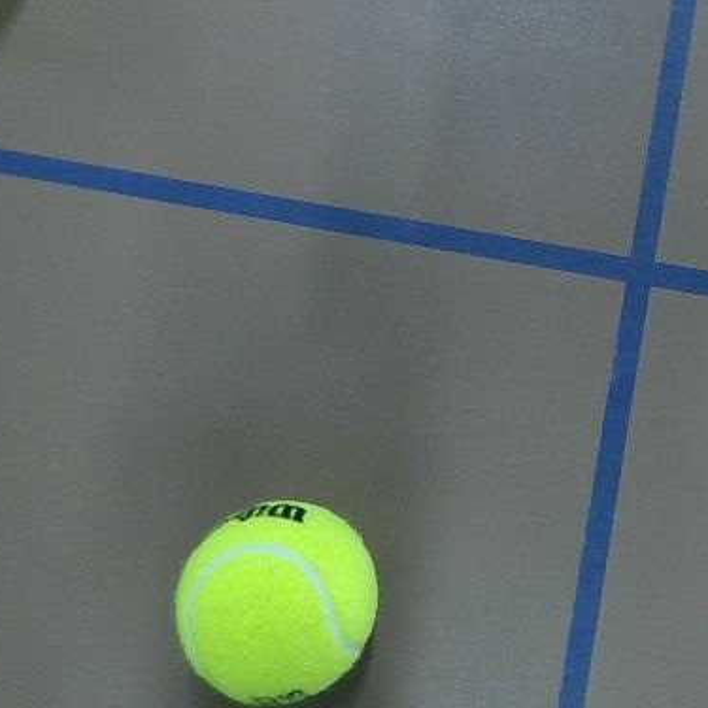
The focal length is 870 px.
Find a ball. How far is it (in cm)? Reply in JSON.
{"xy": [276, 601], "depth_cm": 28.2}
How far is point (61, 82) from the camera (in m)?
0.36
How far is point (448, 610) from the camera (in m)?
0.34
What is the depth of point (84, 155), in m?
0.36
